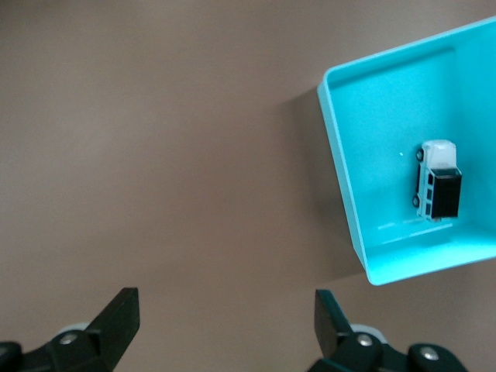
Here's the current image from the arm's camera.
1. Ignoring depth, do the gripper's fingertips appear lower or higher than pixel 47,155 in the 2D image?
In the 2D image, the gripper's fingertips appear lower than pixel 47,155.
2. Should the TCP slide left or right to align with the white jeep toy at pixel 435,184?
My answer: right.
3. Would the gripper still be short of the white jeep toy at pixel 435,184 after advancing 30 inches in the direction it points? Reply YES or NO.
NO
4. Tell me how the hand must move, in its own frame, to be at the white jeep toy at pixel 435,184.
It's 11.9 inches right, 1.1 inches up and 11.9 inches forward in the gripper's frame.
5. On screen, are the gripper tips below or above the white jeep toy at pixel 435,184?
The gripper tips appear below the white jeep toy at pixel 435,184 in the picture.
